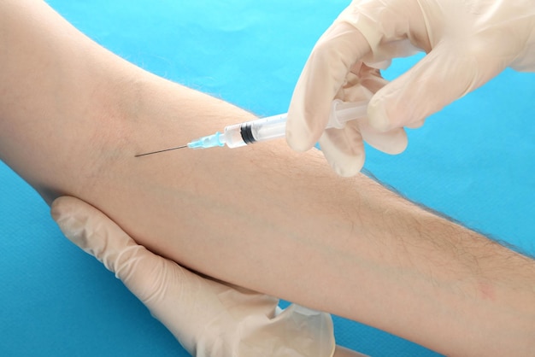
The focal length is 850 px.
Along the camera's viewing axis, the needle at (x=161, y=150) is 0.426 m out.
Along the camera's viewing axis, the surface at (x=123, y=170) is 0.426 m out.
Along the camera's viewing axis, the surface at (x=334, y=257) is 0.414 m out.
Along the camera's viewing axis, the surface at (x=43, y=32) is 0.424 m out.
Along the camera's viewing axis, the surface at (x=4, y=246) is 0.488 m out.
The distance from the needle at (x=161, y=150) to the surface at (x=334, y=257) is 0.101 m.
